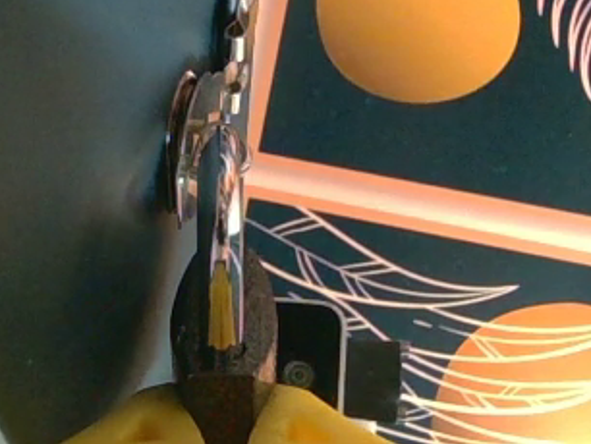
Based on this photo, what's the distance between the padlock at pixel x=219, y=338 and the spot at pixel x=590, y=219?
Answer:
About 64.7 cm.
nearer the camera? the spot at pixel x=337, y=333 or the padlock at pixel x=219, y=338
Answer:
The padlock at pixel x=219, y=338.
How far into the scene is the spot at pixel x=373, y=402, counting from the camera?
Answer:
About 23.1 cm.
i need the depth for the spot at pixel x=259, y=361
Answer:
About 9.6 cm.
Of the spot at pixel x=487, y=253 and the spot at pixel x=315, y=331, is the latter farther from the camera? (Y/N)
Answer:
N.
